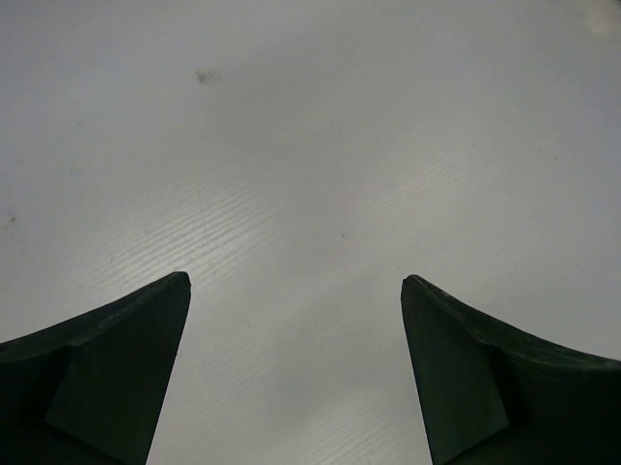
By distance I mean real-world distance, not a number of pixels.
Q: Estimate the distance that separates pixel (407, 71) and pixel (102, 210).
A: 11 in
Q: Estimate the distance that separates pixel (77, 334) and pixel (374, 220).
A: 10 in
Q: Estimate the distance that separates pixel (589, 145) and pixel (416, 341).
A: 12 in
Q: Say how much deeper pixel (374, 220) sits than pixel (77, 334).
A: 9 in
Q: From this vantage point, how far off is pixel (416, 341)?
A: 5 in
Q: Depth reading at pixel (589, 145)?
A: 13 in
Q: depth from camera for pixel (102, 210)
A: 12 in
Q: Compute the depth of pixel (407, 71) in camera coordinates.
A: 13 in
